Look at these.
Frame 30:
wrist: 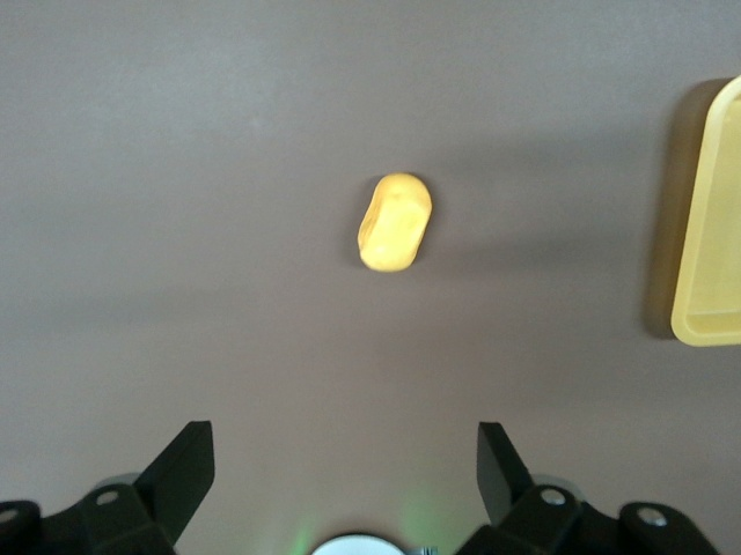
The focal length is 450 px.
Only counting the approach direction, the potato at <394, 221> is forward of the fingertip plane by 26.2 centimetres.
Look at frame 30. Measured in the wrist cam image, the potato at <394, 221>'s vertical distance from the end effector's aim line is 9.6 centimetres up.
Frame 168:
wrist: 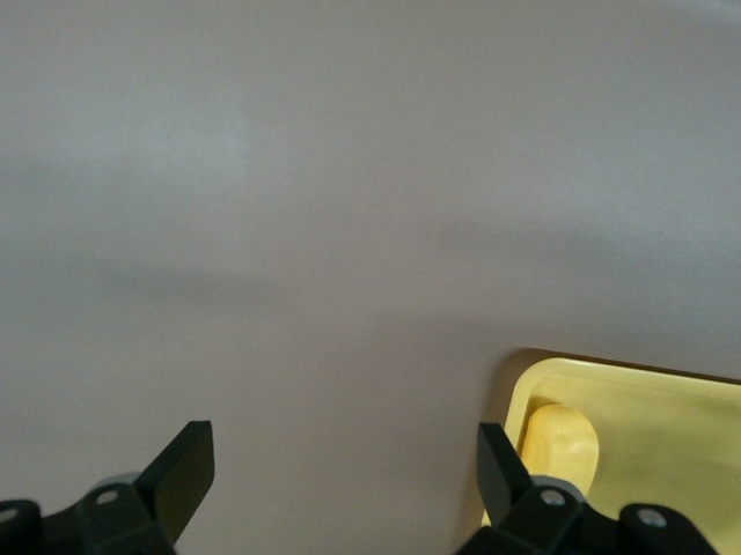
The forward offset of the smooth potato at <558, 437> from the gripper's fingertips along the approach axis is 21.2 centimetres.
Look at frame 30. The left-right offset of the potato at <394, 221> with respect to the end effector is 2.9 centimetres to the right.
